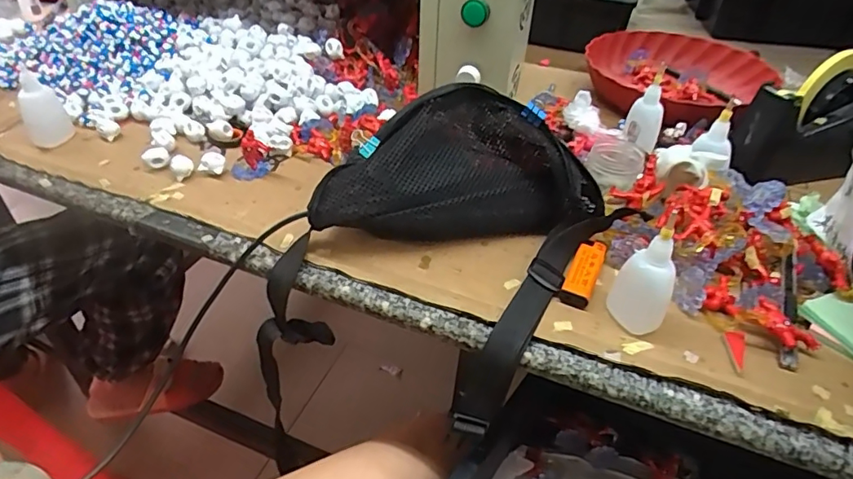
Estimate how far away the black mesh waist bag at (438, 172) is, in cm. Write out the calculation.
Edges: (308, 203), (599, 187)
Real span: about 25.6 cm
Span in the image = sqrt((599 - 308)^2 + (203 - 187)^2) = 291 px
Focal length: about 530 px
Distance = focal length * real span / span in the image = 530 * 25.6 / 291 = 46.6 cm
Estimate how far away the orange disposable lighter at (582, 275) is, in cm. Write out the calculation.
Edges: (595, 241), (570, 306)
Real span: about 5.8 cm
Span in the image = sqrt((595 - 570)^2 + (306 - 241)^2) = 70 px
Distance = focal length * real span / span in the image = 530 * 5.8 / 70 = 43.9 cm
